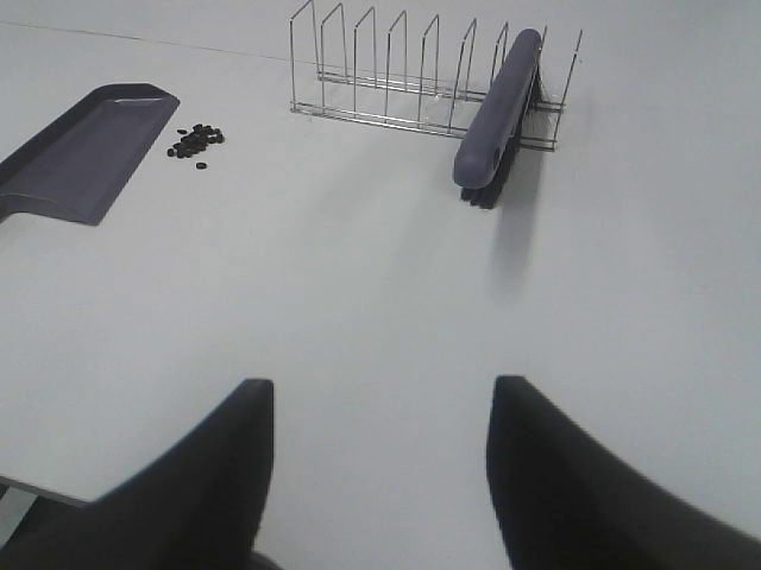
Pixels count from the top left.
> Determine if the brush handle at (482, 147) is positioned left of the end effector. Reply YES or NO.
NO
> How far forward of the tool tip is the brush handle at (482, 147), along the tool axis in cm?
The brush handle at (482, 147): 31.1 cm.
